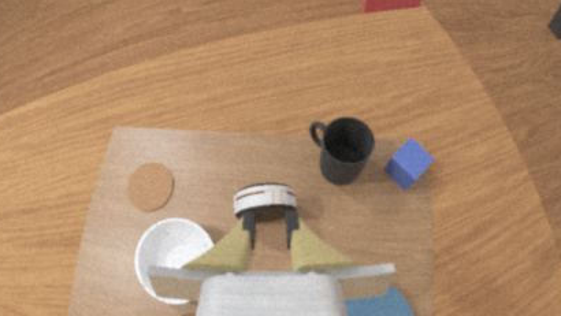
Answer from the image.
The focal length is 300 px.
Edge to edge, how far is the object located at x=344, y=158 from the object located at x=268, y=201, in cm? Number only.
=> 5.7
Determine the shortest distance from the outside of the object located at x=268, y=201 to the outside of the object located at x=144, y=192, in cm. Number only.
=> 12.2
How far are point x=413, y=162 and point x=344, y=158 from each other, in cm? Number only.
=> 11.3
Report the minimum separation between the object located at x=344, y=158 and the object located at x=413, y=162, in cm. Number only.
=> 3.5
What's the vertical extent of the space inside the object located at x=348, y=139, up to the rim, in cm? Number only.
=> 8.4
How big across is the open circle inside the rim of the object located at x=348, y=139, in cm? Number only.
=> 6.9
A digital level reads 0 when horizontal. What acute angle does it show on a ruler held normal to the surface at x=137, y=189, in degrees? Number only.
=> 90
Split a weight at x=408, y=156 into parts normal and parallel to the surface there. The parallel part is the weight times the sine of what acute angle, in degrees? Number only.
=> 0
